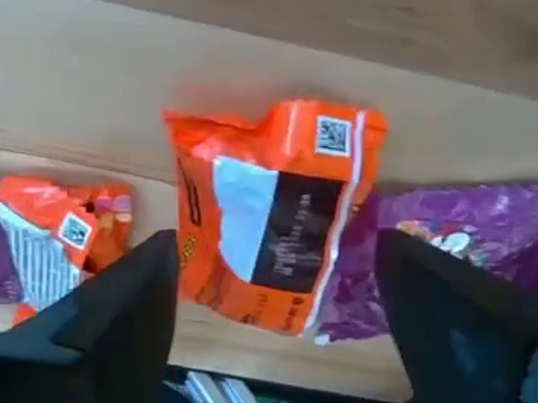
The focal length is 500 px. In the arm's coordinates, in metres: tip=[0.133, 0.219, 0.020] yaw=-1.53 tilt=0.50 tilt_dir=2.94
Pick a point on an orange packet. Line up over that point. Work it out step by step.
Orange packet: pixel (274, 213)
Going straight down, the gripper lands at: (292, 225)
Gap right in the picture ≈ -0.004 m
Gap up in the picture ≈ 0.003 m
Picture right, in the arm's axes = (cos(yaw), sin(yaw)) = (cos(-1.53), sin(-1.53)) = (0.041, -0.999)
Picture up, in the arm's axes = (-sin(yaw), cos(yaw)) = (0.999, 0.041)
Move = gap right * picture right + gap up * picture up = -0.004 * (0.041, -0.999) + 0.003 * (0.999, 0.041) = (0.003, 0.004) m
New position = tip + move = (0.133, 0.219) + (0.003, 0.004) = (0.136, 0.223) m
Distance to move = sqrt(0.003^2 + 0.004^2) = 0.005 m
Already lined up (within 0.02 m)? 0.005 < 0.02, so yes
